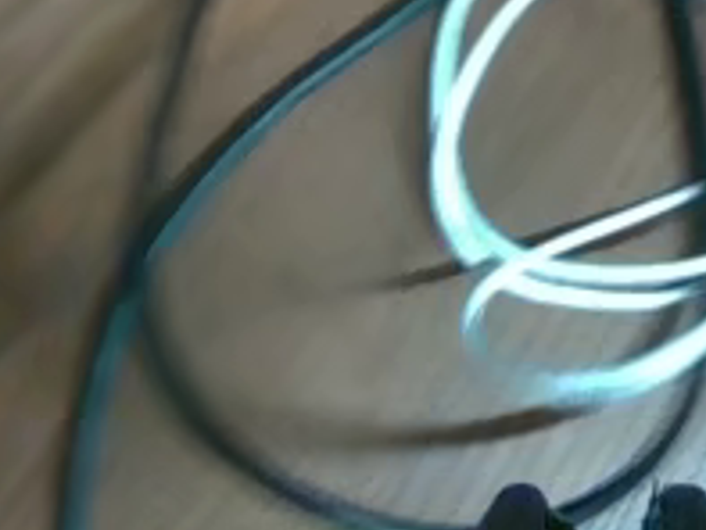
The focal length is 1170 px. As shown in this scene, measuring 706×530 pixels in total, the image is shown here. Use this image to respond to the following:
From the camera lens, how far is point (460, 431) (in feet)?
0.794

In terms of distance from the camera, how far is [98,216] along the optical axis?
0.816 ft

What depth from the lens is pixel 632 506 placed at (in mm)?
239

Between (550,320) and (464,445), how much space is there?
31 mm

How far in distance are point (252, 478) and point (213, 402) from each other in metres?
0.017

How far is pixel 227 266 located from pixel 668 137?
0.097m

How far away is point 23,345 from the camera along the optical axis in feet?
0.808

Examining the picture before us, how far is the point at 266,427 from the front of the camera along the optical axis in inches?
9.57

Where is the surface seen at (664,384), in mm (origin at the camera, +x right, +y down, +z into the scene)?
(66, 26, 242)

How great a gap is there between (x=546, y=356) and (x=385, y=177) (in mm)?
50

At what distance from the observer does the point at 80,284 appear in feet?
0.811

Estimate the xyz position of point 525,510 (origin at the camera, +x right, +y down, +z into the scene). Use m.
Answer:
(0.013, 0.018, 0.089)

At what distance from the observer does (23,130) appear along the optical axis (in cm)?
25.1

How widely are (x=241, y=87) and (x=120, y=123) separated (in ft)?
0.082

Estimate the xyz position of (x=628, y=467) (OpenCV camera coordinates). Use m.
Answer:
(0.057, 0.042, 0.240)

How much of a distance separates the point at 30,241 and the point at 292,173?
2.04 inches

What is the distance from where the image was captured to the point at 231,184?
249mm

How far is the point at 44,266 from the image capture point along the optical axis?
24.8cm
